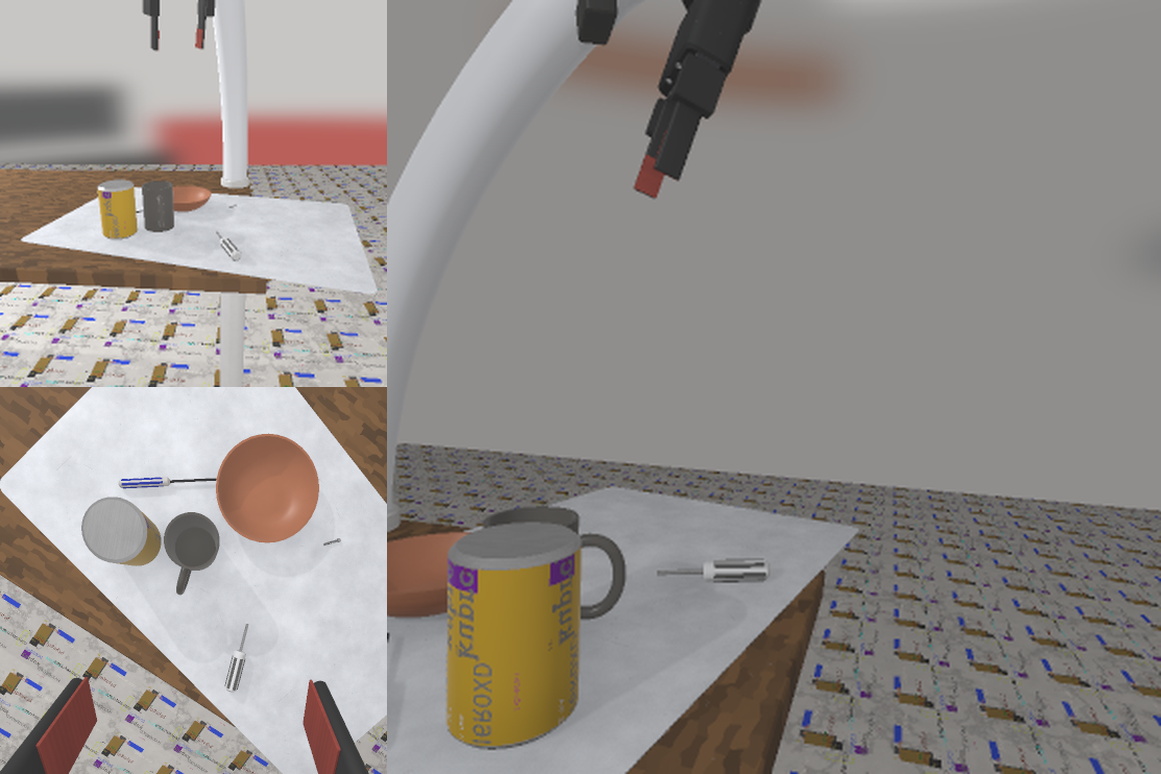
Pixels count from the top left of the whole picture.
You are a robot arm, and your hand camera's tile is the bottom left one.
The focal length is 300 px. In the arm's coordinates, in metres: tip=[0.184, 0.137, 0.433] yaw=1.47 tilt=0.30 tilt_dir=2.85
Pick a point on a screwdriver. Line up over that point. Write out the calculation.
Screwdriver: pixel (236, 667)
Going straight down, the gripper lands at: (207, 606)
Offset right in the image ≈ 0.045 m
Offset up in the image ≈ -0.092 m
Image right, in the arm's axes = (cos(yaw), sin(yaw)) = (cos(1.47), sin(1.47)) = (0.101, 0.995)
Image up, in the arm's axes = (-sin(yaw), cos(yaw)) = (-0.995, 0.101)
Move = offset right × image right + offset up × image up = 0.045 × (0.101, 0.995) + (-0.092) × (-0.995, 0.101) = (0.096, 0.035) m
Goal = tip + move = (0.184, 0.137) + (0.096, 0.035) = (0.280, 0.172) m
Length of the move = √(0.096² + 0.035²) = 0.102 m
Lined up before the move (within 0.02 m)? 0.102 ≥ 0.02, so no
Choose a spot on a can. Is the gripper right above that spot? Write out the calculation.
Can: pixel (120, 532)
Going straight down, the gripper lands at: (207, 606)
Offset right in the image ≈ -0.097 m
Offset up in the image ≈ 0.095 m
Image right, in the arm's axes = (cos(yaw), sin(yaw)) = (cos(1.47), sin(1.47)) = (0.101, 0.995)
Image up, in the arm's axes = (-sin(yaw), cos(yaw)) = (-0.995, 0.101)
Move = offset right × image right + offset up × image up = -0.097 × (0.101, 0.995) + 0.095 × (-0.995, 0.101) = (-0.104, -0.087) m
Goal = tip + move = (0.184, 0.137) + (-0.104, -0.087) = (0.080, 0.050) m
Length of the move = √((-0.104)² + (-0.087)²) = 0.136 m
Lined up (within 0.02 m)? 0.136 ≥ 0.02, so no
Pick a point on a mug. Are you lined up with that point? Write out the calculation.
Mug: pixel (191, 544)
Going straight down, the gripper lands at: (207, 606)
Offset right in the image ≈ -0.023 m
Offset up in the image ≈ 0.092 m
Image right, in the arm's axes = (cos(yaw), sin(yaw)) = (cos(1.47), sin(1.47)) = (0.101, 0.995)
Image up, in the arm's axes = (-sin(yaw), cos(yaw)) = (-0.995, 0.101)
Move = offset right × image right + offset up × image up = -0.023 × (0.101, 0.995) + 0.092 × (-0.995, 0.101) = (-0.094, -0.014) m
Goal = tip + move = (0.184, 0.137) + (-0.094, -0.014) = (0.090, 0.123) m
Length of the move = √((-0.094)² + (-0.014)²) = 0.095 m
Lined up (within 0.02 m)? 0.095 ≥ 0.02, so no
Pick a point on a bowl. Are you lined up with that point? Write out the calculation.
Bowl: pixel (267, 488)
Going straight down, the gripper lands at: (207, 606)
Offset right in the image ≈ 0.090 m
Offset up in the image ≈ 0.175 m
Image right, in the arm's axes = (cos(yaw), sin(yaw)) = (cos(1.47), sin(1.47)) = (0.101, 0.995)
Image up, in the arm's axes = (-sin(yaw), cos(yaw)) = (-0.995, 0.101)
Move = offset right × image right + offset up × image up = 0.090 × (0.101, 0.995) + 0.175 × (-0.995, 0.101) = (-0.165, 0.107) m
Goal = tip + move = (0.184, 0.137) + (-0.165, 0.107) = (0.019, 0.244) m
Length of the move = √((-0.165)² + 0.107²) = 0.197 m
Lined up (within 0.02 m)? 0.197 ≥ 0.02, so no
